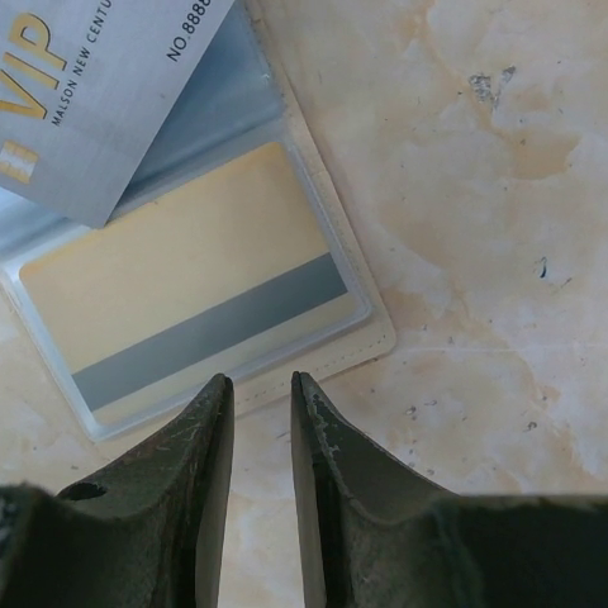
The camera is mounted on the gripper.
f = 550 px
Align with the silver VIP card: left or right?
Left.

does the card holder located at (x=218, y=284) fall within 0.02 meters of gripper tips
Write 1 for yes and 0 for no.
0

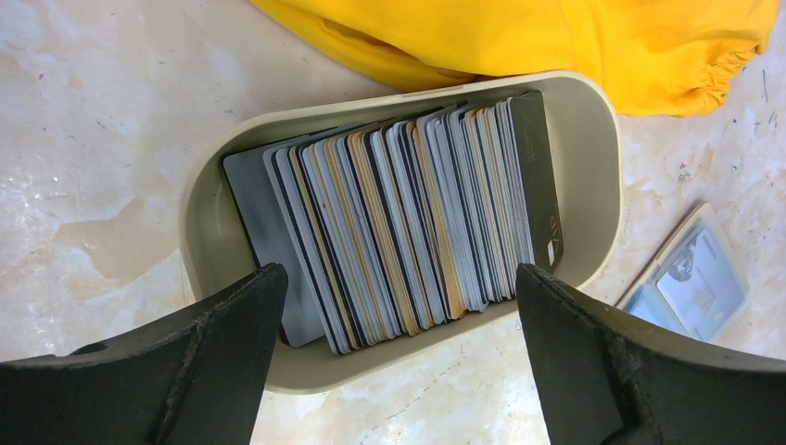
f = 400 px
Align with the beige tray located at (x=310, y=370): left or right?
Left.

